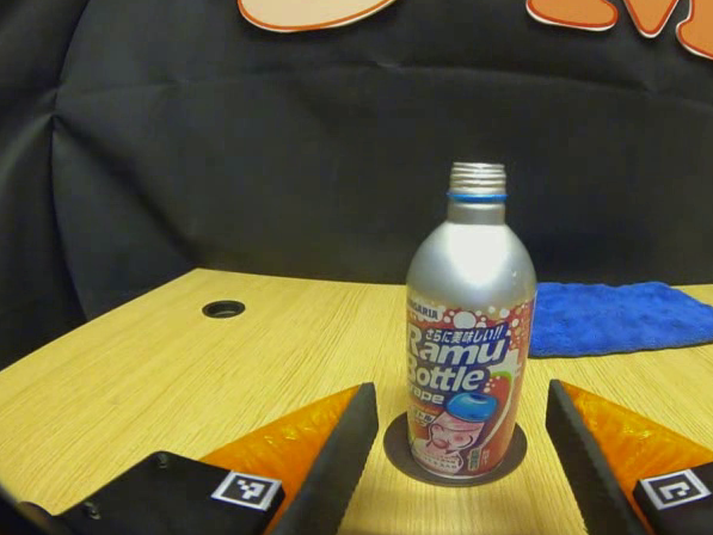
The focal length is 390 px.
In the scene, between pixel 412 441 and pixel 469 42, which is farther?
pixel 469 42

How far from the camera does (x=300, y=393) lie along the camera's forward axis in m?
0.29

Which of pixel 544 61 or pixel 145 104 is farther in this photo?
pixel 145 104

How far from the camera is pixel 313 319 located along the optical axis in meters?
0.43

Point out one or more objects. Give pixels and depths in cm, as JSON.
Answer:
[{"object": "bottle", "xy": [468, 343], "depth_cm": 15.4}, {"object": "coaster", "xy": [403, 459], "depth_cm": 20.9}]

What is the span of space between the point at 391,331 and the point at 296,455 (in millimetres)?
301

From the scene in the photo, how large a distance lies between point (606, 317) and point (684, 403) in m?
0.16

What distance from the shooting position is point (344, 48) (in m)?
0.41

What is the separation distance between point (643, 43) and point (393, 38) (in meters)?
0.33

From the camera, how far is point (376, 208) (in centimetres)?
49.5

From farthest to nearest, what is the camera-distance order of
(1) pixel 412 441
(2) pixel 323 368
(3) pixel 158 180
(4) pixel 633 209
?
(3) pixel 158 180, (4) pixel 633 209, (2) pixel 323 368, (1) pixel 412 441

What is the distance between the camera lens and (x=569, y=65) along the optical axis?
1.143 feet

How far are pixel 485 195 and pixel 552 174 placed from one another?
0.34m

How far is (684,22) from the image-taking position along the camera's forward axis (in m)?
0.26

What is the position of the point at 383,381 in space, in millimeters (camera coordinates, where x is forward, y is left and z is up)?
(308, -19, -108)

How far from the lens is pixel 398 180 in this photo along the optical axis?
47.2 centimetres

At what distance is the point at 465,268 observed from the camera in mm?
150

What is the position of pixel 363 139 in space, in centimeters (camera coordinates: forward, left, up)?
(45.8, -0.4, 18.1)
